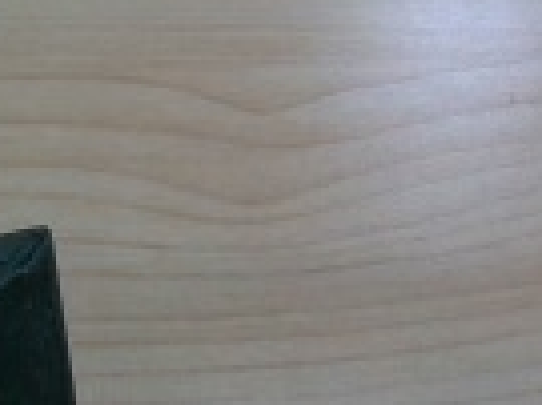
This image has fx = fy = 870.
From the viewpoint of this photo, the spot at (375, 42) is 7.6 inches away.
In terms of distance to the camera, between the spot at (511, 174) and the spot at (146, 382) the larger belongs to the spot at (511, 174).
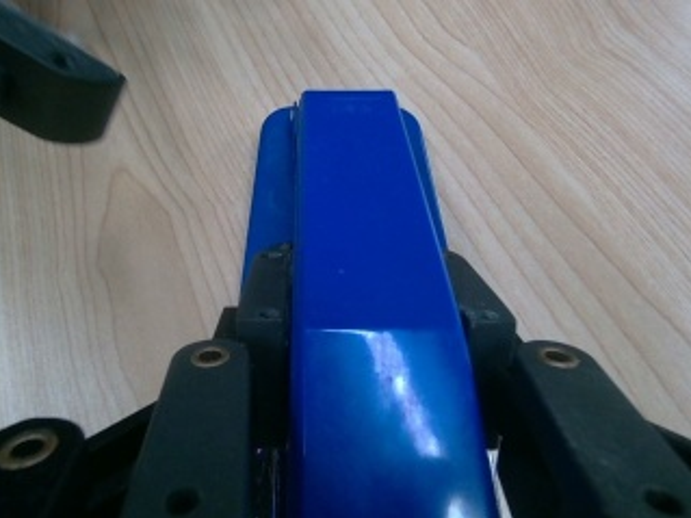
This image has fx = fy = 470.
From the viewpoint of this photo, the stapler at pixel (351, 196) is 3.3 inches away.
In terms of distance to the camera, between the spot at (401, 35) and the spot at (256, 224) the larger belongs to the spot at (401, 35).
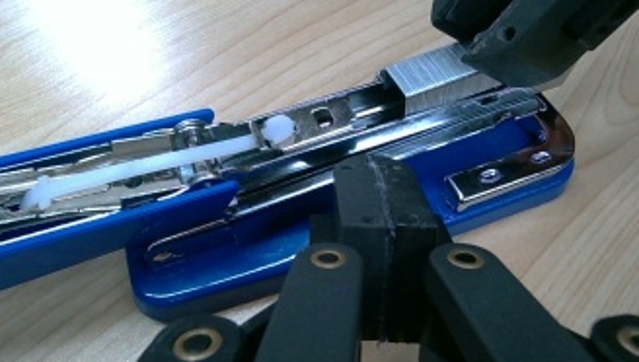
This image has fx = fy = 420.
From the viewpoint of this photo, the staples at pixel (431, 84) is 4.1 inches away.
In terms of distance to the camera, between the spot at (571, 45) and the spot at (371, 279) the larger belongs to the spot at (571, 45).
